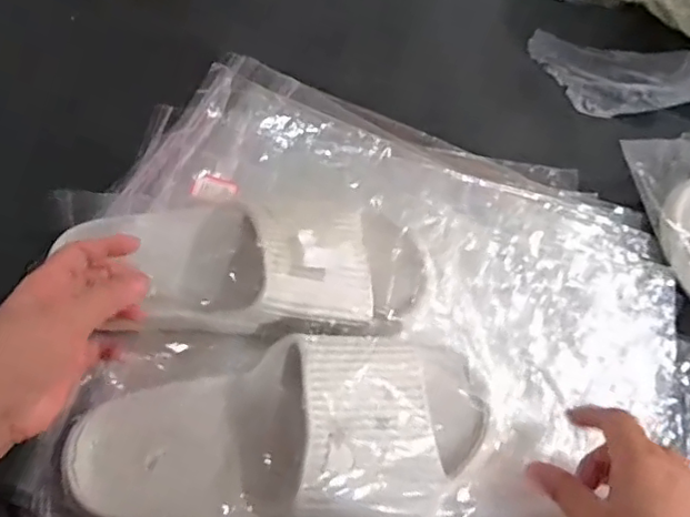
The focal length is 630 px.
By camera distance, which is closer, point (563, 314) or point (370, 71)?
point (563, 314)

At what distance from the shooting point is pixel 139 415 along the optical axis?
40.6cm

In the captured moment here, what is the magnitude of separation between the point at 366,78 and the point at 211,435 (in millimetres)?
398

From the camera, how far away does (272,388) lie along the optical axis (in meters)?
0.433

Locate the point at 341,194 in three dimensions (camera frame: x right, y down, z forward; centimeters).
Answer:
(-0.5, -5.3, 52.9)

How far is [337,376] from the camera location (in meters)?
0.400

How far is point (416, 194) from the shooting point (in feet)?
1.774

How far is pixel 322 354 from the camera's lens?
401mm

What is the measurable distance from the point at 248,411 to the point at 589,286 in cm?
28.0

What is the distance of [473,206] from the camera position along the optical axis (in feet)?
1.776

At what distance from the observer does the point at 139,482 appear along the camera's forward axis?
39.1 centimetres

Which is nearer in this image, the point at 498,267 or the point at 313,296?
the point at 313,296

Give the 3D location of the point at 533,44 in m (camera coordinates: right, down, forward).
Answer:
(0.192, -0.224, 0.696)

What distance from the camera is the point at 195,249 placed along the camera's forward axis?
0.474 m

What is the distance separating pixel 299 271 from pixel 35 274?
16.6cm

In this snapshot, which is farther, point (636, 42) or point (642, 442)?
point (636, 42)

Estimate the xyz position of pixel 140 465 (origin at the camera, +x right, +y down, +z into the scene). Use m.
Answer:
(-0.133, 0.134, 0.395)

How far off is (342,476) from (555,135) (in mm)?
421

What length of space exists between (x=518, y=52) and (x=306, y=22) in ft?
0.730

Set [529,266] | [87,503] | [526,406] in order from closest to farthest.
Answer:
[87,503], [526,406], [529,266]

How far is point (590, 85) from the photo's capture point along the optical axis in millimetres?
675

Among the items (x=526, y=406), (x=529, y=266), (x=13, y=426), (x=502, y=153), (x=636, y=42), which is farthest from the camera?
(x=636, y=42)

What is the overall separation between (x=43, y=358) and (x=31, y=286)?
0.045 meters
